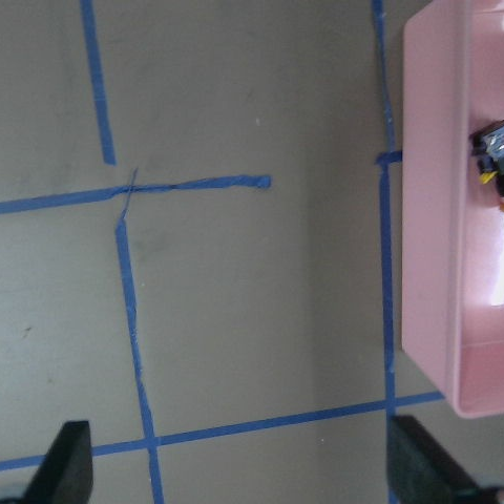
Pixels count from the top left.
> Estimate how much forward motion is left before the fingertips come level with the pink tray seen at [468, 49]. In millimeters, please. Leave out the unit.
180
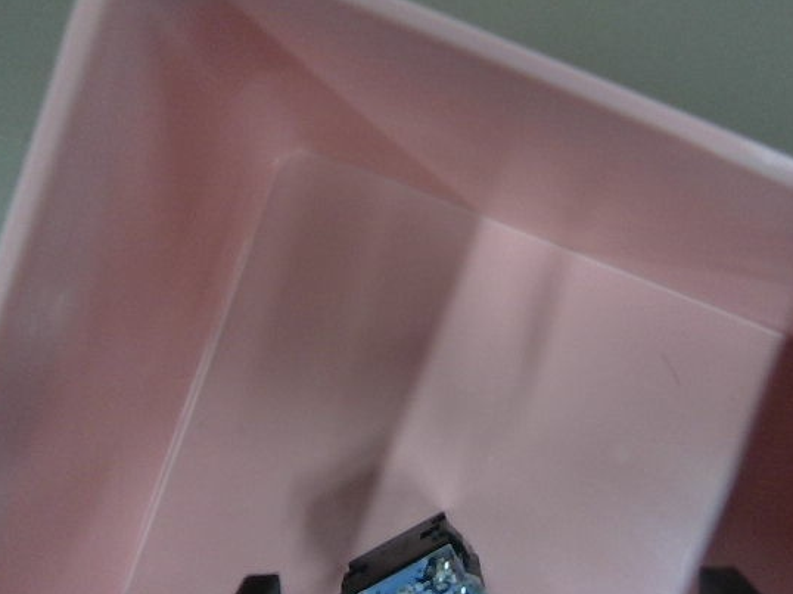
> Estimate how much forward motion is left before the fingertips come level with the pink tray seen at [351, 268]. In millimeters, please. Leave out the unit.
44
